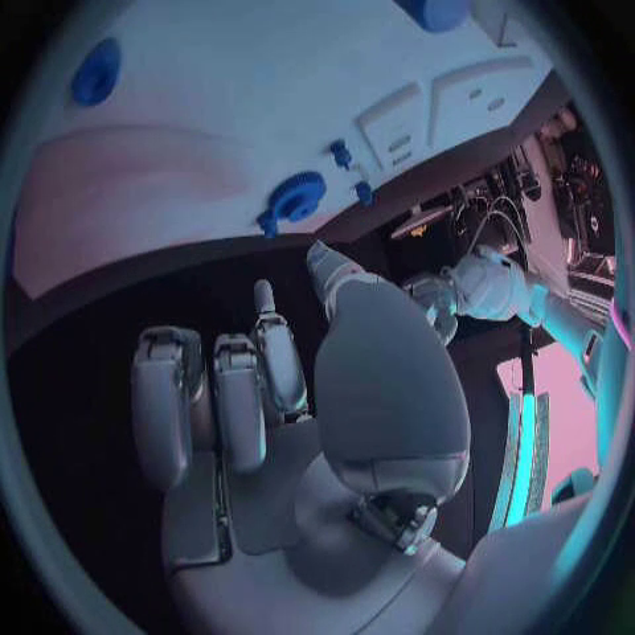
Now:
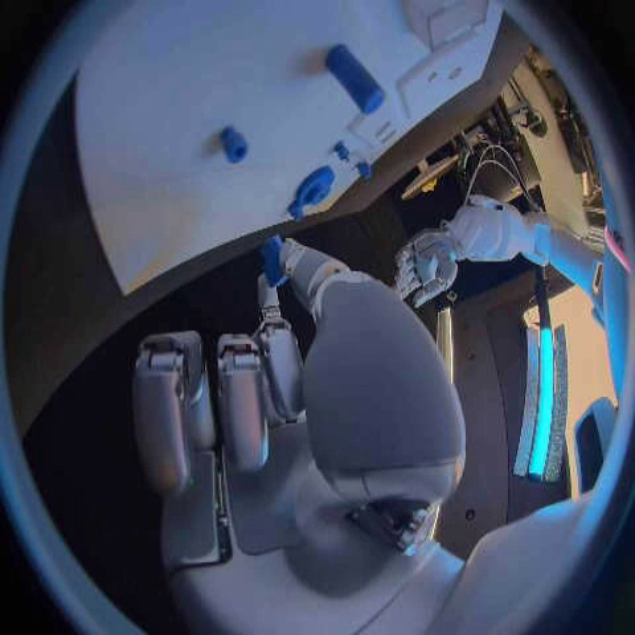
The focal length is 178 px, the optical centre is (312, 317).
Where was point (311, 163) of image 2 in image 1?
[297, 161]
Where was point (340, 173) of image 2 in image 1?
[333, 188]
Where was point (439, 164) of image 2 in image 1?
[432, 212]
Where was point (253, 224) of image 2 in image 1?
[207, 229]
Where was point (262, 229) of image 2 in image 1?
[224, 239]
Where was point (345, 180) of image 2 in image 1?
[338, 200]
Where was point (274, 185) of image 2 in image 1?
[236, 178]
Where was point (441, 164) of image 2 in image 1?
[433, 212]
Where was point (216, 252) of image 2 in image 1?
[154, 257]
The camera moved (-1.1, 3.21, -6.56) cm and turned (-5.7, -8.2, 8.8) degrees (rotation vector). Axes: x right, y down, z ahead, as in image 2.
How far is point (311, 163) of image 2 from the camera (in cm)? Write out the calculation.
In image 1: (297, 161)
Lens distortion: too large to triangulate
Estimated depth ≈ 17.8 cm
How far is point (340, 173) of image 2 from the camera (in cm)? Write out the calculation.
In image 1: (333, 188)
Lens distortion: too large to triangulate
Estimated depth ≈ 25.0 cm
